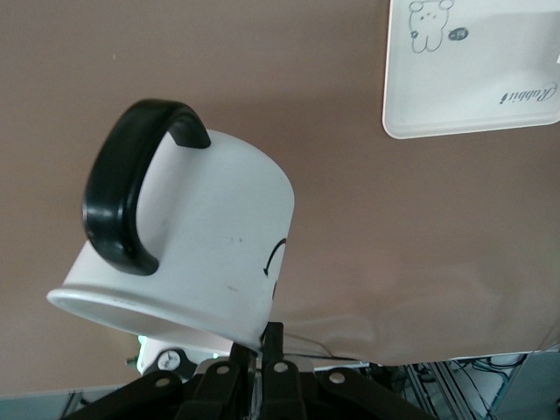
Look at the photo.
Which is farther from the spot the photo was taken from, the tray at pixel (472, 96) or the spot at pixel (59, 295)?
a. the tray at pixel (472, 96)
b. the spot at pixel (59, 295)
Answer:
a
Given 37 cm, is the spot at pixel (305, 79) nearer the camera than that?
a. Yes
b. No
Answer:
b
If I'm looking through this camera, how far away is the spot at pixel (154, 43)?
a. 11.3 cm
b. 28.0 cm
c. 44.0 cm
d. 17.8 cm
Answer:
c
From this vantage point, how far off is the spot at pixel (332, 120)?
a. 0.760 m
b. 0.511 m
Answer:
b
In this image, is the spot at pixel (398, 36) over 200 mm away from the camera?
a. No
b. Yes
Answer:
b
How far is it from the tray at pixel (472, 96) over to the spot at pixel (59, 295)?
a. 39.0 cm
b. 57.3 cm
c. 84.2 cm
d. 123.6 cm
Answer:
b
